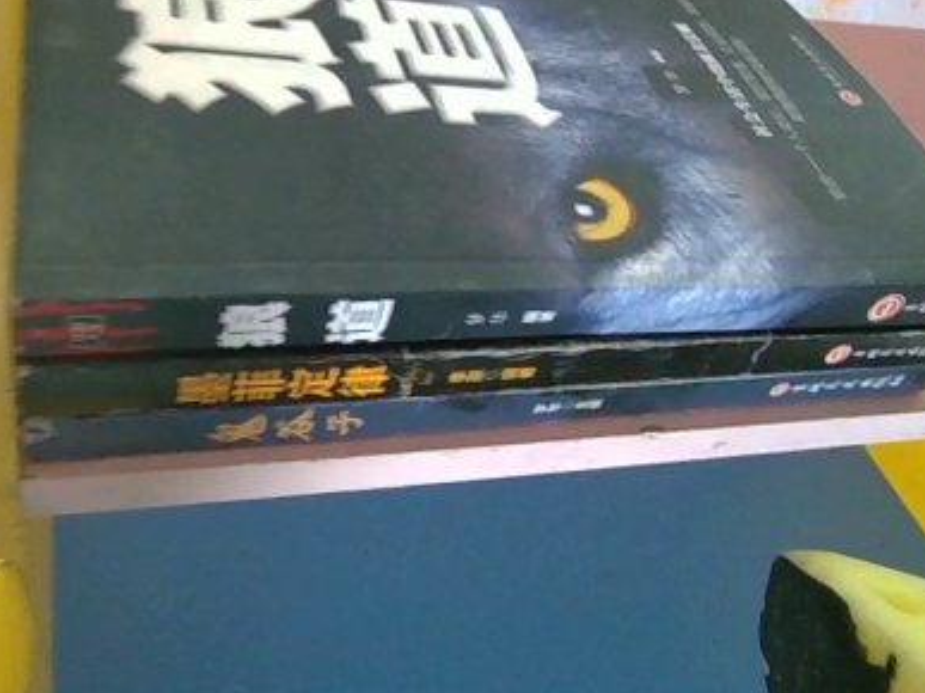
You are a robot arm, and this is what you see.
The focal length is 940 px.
Query: Sweeping your eyes across this photo in one direction, from which side, left or right, should you start so that the dark-covered book at [87, 385] is seen before the black wolf-cover book at [331, 115]?
Result: left
Query: To switch this shot from landscape to portrait, suppose you rotate it a quarter turn to the left, counterclockwise. Would the dark-covered book at [87, 385] then sit above or below the black wolf-cover book at [331, 115]?
Result: below
Query: If the gripper ignored the item closer to the image's top edge, which of the black wolf-cover book at [331, 115] or the dark-covered book at [87, 385] would it pick?
Result: the dark-covered book
